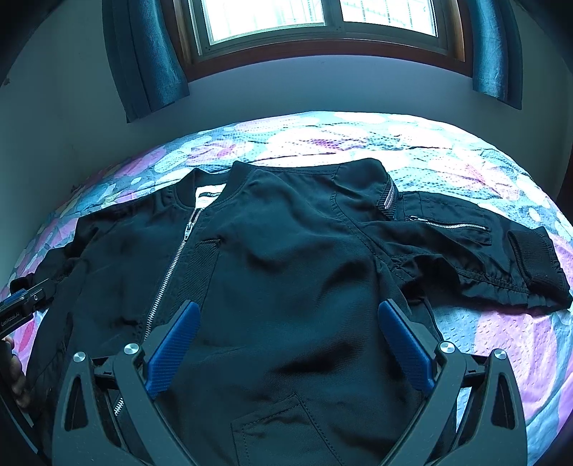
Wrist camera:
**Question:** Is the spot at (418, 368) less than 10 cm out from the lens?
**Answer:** yes

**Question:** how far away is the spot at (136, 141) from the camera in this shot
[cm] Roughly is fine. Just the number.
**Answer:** 72

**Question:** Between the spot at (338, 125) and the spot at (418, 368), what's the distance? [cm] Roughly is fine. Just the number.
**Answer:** 50

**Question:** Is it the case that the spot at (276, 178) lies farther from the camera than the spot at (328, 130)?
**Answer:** no

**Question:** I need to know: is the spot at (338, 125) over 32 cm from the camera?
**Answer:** yes

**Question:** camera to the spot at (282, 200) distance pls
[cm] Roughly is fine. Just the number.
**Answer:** 27

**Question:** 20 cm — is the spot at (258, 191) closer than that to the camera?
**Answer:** no

